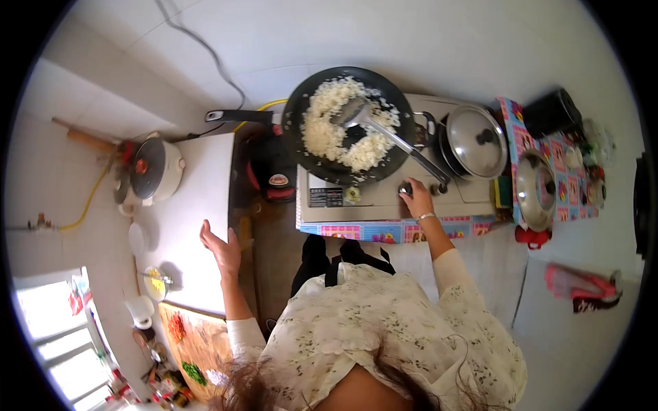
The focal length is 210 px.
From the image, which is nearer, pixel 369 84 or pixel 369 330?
pixel 369 330

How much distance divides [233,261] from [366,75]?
1.842 ft

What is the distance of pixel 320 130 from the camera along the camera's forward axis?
0.533 m

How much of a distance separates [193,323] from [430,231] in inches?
35.17

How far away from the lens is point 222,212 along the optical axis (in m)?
0.659

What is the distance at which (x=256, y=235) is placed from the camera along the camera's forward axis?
1.238 metres

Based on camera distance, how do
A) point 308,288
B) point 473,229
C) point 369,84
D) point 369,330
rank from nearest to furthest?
1. point 369,330
2. point 308,288
3. point 369,84
4. point 473,229

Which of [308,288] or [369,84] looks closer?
[308,288]

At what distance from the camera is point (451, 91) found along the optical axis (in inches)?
26.27

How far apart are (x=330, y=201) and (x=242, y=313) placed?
1.282 feet

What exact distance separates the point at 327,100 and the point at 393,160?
240 millimetres

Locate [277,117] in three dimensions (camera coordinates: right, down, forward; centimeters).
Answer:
(-12.5, -21.9, 48.1)

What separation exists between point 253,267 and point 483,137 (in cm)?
128.5

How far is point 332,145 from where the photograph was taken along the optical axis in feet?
1.793

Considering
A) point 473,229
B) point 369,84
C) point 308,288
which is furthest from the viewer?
point 473,229

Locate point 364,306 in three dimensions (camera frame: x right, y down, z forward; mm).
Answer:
(49, 135, 259)

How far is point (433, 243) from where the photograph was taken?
445 millimetres

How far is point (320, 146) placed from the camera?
538mm

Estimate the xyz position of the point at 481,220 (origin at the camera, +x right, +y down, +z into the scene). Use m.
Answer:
(0.615, 0.060, 0.688)

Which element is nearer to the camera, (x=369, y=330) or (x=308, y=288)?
(x=369, y=330)

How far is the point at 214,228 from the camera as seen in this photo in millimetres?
654

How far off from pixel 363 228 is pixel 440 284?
14.74 inches

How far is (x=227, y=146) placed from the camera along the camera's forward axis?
0.679 m
